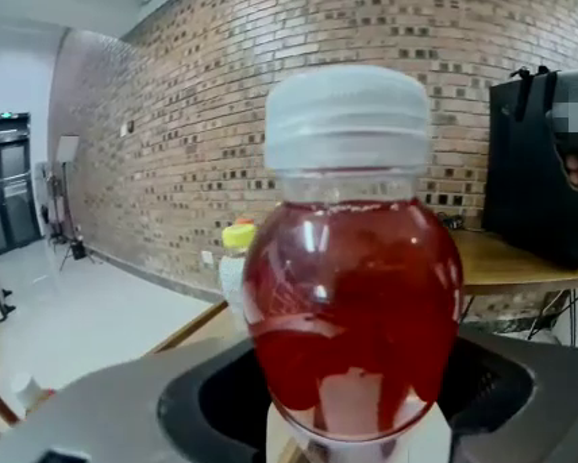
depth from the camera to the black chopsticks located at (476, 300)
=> I don't see the black chopsticks anywhere in the frame.
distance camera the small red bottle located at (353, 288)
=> Somewhere near 2.2 in.
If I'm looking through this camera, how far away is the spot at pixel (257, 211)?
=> Somewhere near 46.9 in.
